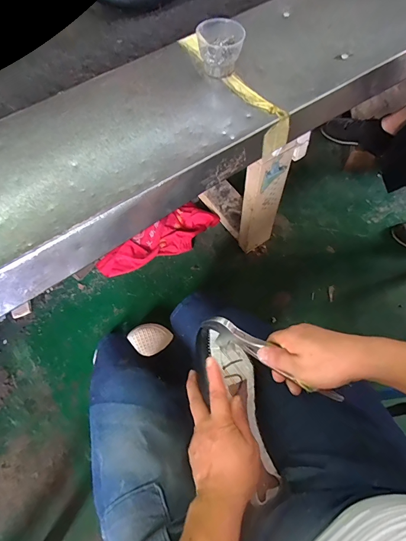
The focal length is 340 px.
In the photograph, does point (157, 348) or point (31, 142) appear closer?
point (31, 142)

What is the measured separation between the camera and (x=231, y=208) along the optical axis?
1.116m

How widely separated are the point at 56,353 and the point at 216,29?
36.45 inches

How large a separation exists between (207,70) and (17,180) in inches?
11.79

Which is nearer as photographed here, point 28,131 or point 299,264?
point 28,131

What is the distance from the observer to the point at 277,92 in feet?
1.574

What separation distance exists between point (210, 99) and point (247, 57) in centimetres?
9.9

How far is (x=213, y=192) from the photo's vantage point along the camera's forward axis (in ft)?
3.751

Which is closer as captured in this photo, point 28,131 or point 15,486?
point 28,131

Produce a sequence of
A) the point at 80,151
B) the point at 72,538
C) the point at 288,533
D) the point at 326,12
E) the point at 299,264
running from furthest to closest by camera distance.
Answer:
1. the point at 299,264
2. the point at 72,538
3. the point at 326,12
4. the point at 80,151
5. the point at 288,533

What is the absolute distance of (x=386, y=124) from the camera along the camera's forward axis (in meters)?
1.043

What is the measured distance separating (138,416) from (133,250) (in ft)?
2.474

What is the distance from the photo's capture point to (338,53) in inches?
20.12

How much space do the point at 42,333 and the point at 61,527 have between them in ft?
1.670

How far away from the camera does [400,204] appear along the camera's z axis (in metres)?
1.207

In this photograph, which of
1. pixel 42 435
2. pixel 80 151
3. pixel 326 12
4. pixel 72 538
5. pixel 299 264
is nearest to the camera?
pixel 80 151

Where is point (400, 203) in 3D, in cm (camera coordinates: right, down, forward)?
(69.7, -23.5, 120.7)

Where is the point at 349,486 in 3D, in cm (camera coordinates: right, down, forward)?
(15.7, 23.1, 36.7)

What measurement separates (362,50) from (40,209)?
0.500m

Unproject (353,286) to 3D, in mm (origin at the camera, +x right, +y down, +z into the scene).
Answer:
(482, 50, 1097)

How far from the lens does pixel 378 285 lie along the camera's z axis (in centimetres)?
110.1

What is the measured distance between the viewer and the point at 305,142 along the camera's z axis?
2.487 ft

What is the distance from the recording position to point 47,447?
2.989 feet
